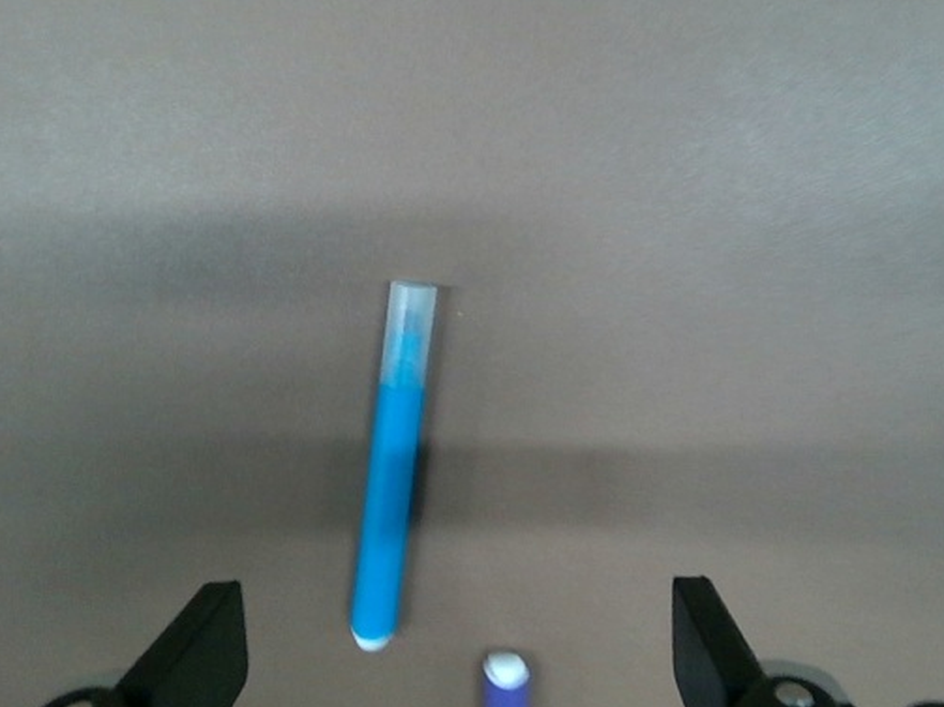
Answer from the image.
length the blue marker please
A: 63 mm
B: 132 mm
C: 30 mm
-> B
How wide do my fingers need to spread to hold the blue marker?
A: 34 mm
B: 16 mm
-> B
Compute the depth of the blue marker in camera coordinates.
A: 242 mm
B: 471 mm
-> A
